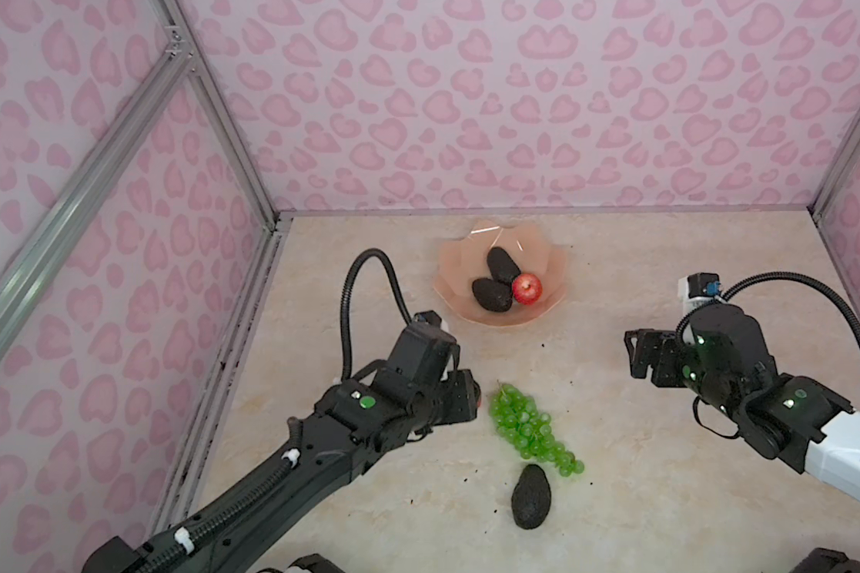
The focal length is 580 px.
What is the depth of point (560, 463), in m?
0.869
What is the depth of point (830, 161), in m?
1.177
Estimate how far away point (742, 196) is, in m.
1.244
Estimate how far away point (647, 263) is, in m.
1.148
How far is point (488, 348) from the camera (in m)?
1.022
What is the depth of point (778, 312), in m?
1.068
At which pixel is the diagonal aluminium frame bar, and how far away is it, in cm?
(172, 60), 90.8 cm
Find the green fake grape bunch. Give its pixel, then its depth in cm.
(513, 412), 90.7 cm
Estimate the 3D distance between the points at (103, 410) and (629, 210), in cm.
99.3
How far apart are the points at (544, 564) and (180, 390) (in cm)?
65.9
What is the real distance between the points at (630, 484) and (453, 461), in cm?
27.3
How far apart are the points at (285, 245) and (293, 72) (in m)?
0.361
